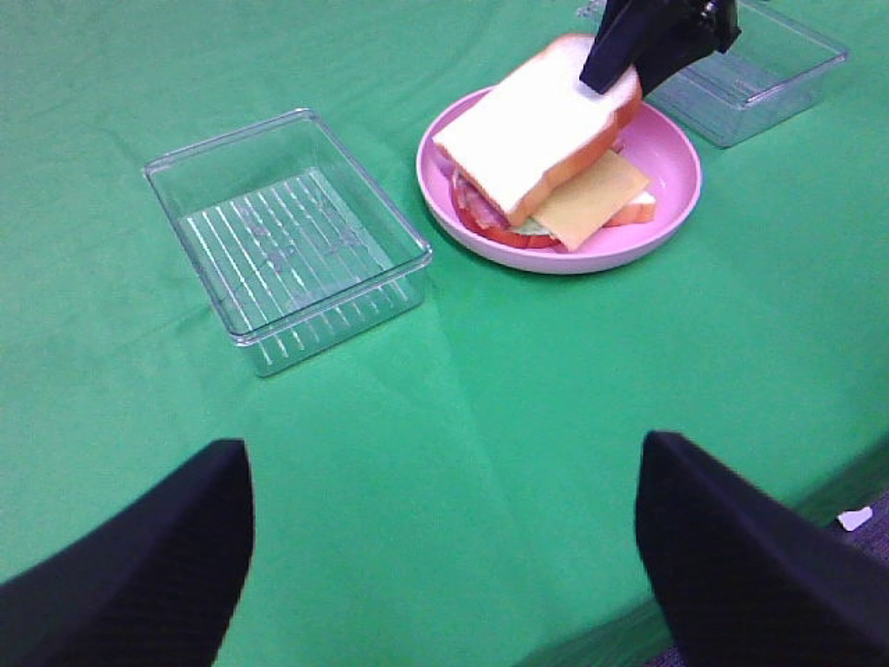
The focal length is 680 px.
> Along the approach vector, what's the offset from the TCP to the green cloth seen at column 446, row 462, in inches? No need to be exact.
9 in
